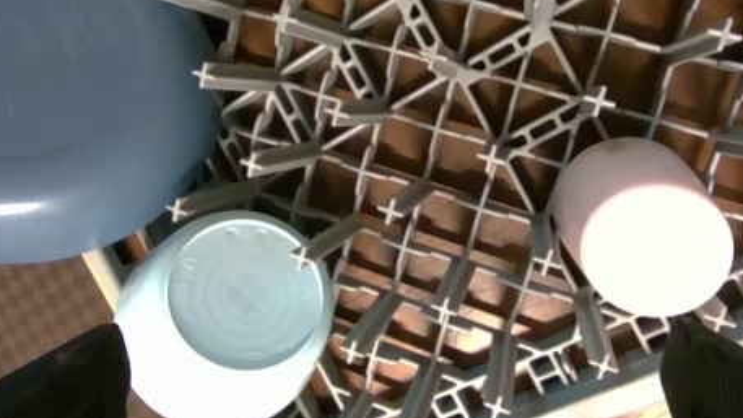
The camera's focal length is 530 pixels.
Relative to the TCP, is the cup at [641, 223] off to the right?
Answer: Yes
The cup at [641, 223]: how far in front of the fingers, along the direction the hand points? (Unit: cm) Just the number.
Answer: 11.0
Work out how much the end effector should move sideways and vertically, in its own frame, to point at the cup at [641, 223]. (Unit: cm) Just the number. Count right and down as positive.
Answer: 9.5, 3.3
